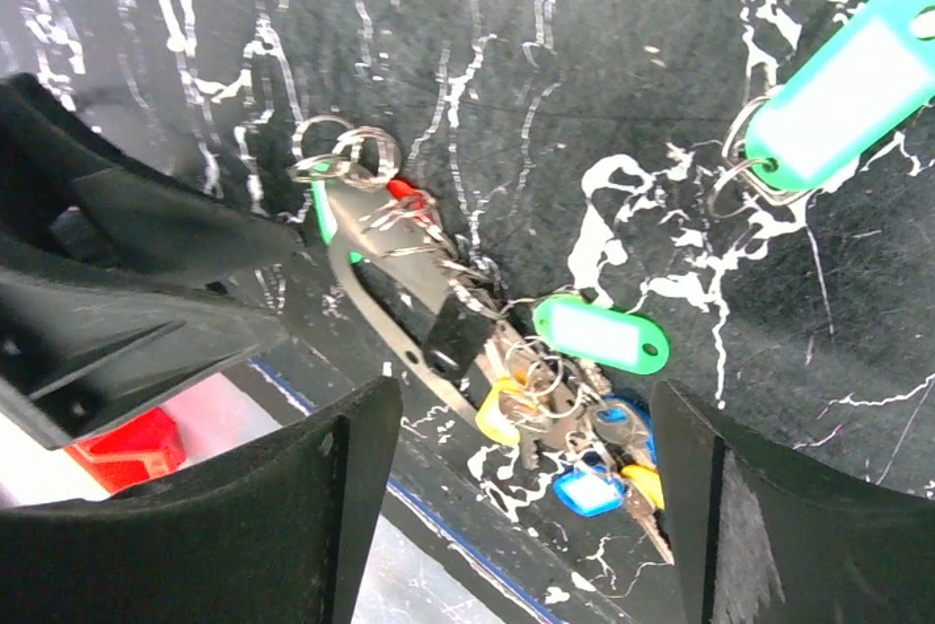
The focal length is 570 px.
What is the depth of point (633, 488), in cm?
22.3
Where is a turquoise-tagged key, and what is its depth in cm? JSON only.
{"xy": [893, 58], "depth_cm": 11.1}
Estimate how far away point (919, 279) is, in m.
0.133
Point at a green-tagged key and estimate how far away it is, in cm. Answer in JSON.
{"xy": [595, 334], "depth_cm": 19.4}
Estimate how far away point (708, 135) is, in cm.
14.2
